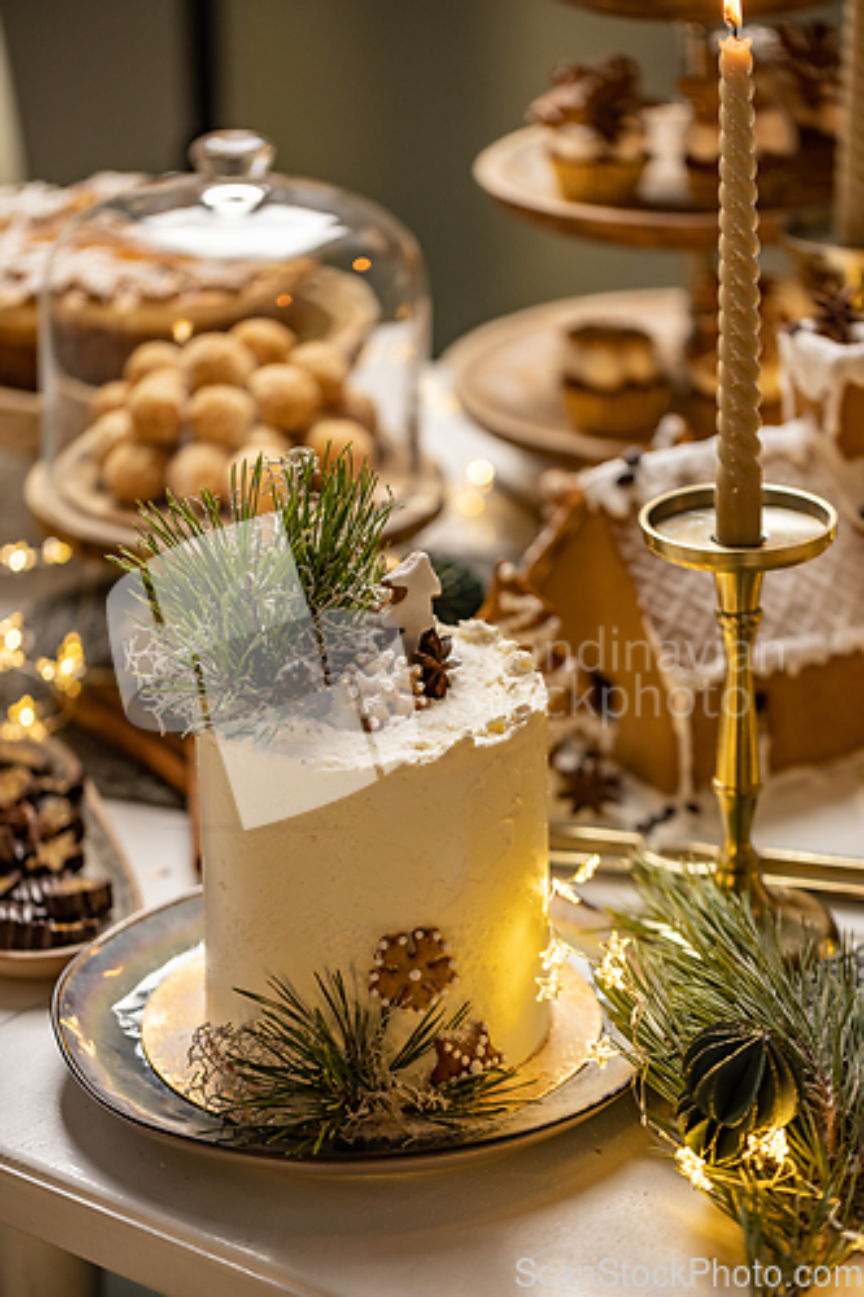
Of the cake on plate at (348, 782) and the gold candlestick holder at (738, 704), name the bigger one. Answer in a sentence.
The cake on plate is physically larger.

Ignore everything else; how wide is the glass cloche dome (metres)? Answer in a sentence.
I'd estimate 0.262 m.

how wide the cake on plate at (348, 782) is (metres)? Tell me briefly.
Roughly 0.152 m.

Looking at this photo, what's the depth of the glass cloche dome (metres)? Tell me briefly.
Roughly 1.493 m from the viewpoint.

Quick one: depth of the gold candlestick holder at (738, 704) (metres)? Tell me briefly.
Maybe 1.048 m.

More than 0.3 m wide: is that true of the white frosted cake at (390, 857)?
no

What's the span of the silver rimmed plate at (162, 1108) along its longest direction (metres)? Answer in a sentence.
It comes to about 0.238 m.

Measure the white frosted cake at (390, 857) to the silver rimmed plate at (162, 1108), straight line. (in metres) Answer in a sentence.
They're about 0.147 m apart.

